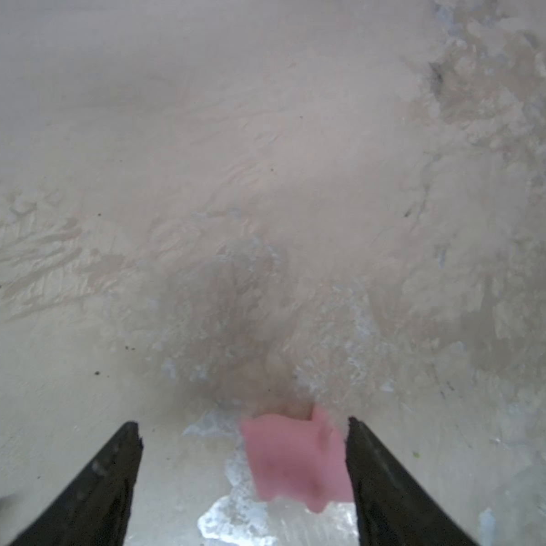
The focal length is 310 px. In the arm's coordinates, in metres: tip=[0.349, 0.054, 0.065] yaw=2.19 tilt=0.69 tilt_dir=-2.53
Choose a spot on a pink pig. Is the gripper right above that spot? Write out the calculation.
Pink pig: pixel (295, 450)
Going straight down, the gripper lands at: (240, 410)
Error right in the image ≈ 0.025 m
Error up in the image ≈ -0.017 m
Image right, in the arm's axes = (cos(yaw), sin(yaw)) = (cos(2.19), sin(2.19)) = (-0.580, 0.814)
Image up, in the arm's axes = (-sin(yaw), cos(yaw)) = (-0.814, -0.580)
Move = error right * image right + error up * image up = 0.025 * (-0.580, 0.814) + (-0.017) * (-0.814, -0.580) = (-0.001, 0.030) m
Goal = tip + move = (0.349, 0.054) + (-0.001, 0.030) = (0.348, 0.084) m
Length of the move = sqrt((-0.001)^2 + 0.030^2) = 0.030 m
Lined up (within 0.02 m)? 0.030 >= 0.02, so no
